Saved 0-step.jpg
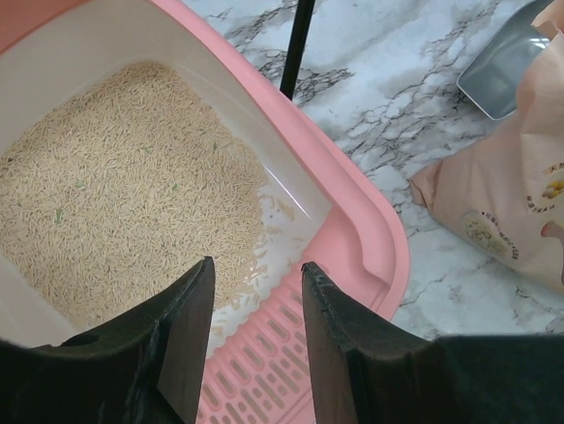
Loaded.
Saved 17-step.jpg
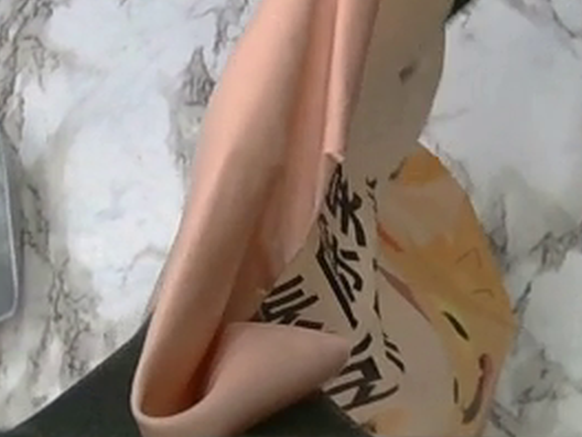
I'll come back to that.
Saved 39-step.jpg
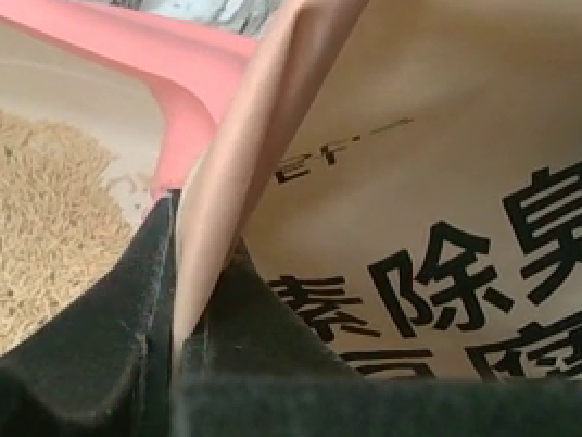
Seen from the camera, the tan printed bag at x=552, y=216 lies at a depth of 16.7 centimeters.
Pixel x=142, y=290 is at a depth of 10.3 centimeters.
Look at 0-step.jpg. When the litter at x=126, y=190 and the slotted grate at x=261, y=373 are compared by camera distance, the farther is the litter.
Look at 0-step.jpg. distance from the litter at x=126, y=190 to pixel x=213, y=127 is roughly 10.1 centimeters
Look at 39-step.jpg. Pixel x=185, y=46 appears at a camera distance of 32.2 centimeters.
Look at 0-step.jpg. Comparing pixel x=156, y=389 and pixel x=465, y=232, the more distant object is pixel x=465, y=232.
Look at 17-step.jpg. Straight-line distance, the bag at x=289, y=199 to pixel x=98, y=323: 33.0 centimeters.
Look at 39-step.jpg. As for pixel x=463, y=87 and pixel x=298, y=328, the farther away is pixel x=463, y=87.
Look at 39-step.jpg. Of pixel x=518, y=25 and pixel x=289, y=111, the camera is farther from pixel x=518, y=25.
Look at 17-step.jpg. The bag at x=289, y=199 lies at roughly 10.3 centimeters from the camera.
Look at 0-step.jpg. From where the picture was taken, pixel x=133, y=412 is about 6.2 centimeters away.
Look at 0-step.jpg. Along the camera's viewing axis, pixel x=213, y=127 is 36.8 centimeters out.
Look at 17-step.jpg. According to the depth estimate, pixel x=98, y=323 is 41.5 centimeters from the camera.
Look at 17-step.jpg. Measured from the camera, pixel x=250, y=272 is 10.1 centimeters away.
